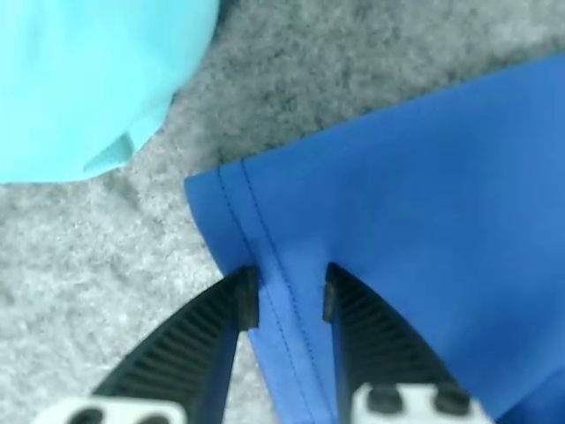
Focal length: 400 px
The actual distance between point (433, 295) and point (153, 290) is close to 9.2 cm.
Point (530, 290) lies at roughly 12.4 cm from the camera.
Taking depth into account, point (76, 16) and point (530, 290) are 14.1 cm apart.
